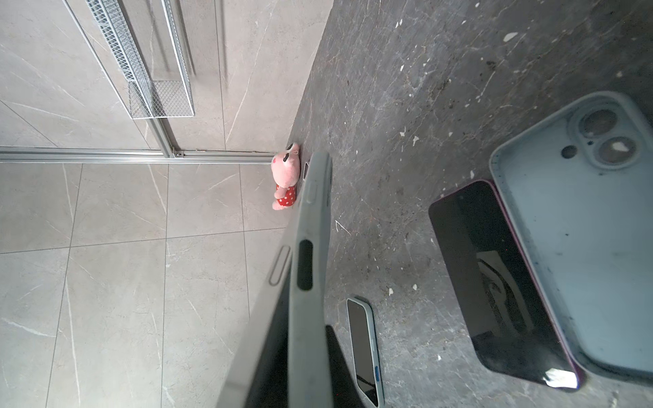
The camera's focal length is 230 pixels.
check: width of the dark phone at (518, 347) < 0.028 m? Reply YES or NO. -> NO.
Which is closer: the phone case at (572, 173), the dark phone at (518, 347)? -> The phone case.
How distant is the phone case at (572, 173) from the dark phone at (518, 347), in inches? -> Roughly 5.0 in.
